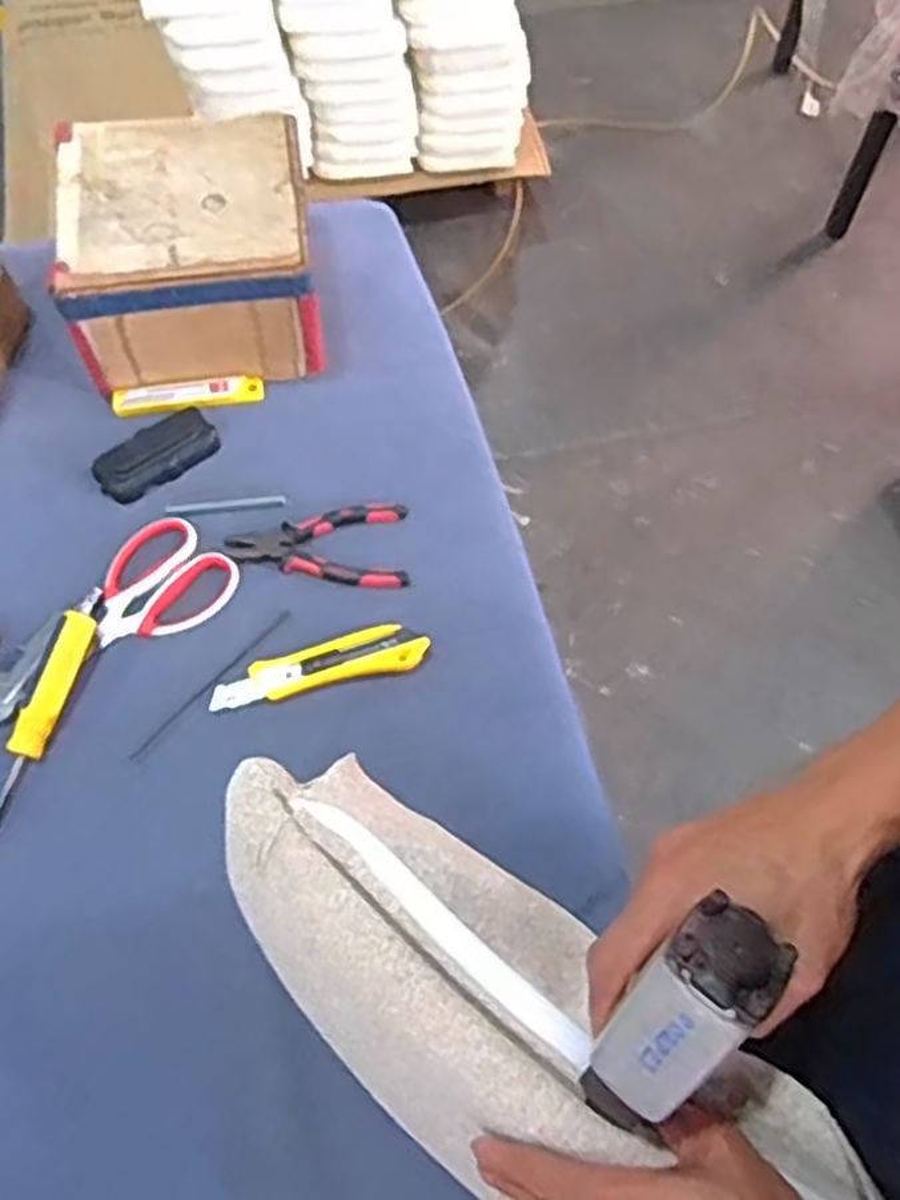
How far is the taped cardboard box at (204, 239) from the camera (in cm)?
85.3
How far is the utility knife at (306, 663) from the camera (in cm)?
73.2
